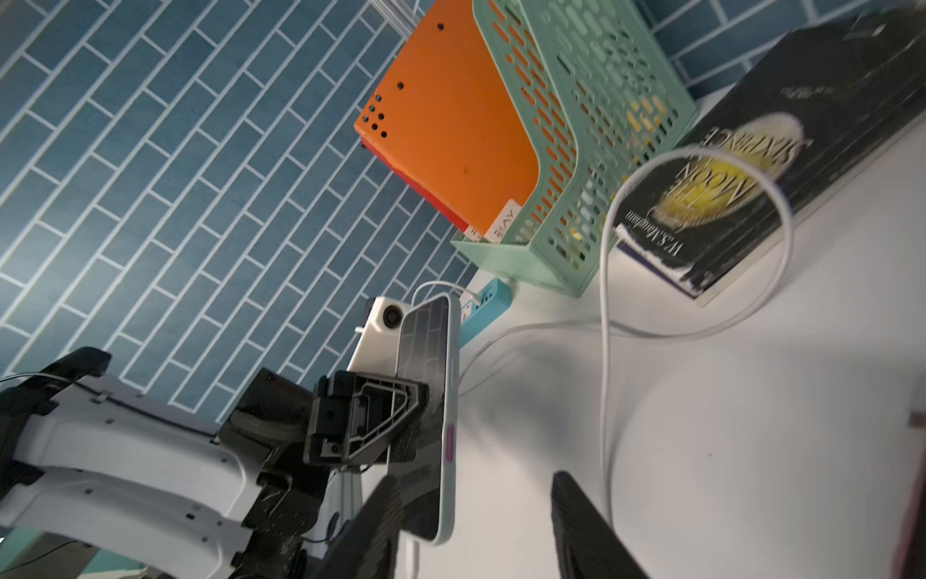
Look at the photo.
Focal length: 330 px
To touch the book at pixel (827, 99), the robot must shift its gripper 25.1 cm right, 10.4 cm up and 20.3 cm forward.
